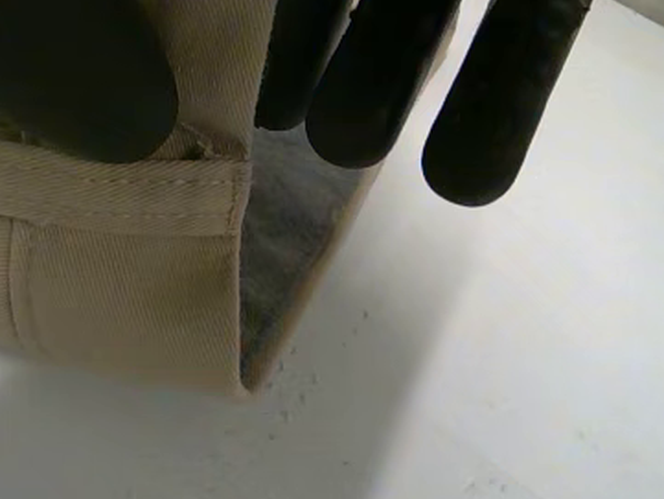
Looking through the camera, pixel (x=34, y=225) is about 113 millimetres away.
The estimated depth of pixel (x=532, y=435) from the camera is 178 millimetres.
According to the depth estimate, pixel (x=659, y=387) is 213 millimetres from the camera.
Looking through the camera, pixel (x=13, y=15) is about 65 millimetres away.
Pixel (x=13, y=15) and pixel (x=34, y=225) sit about 54 millimetres from each other.
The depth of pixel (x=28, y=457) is 122 millimetres.
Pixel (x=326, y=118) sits 123 millimetres from the camera.
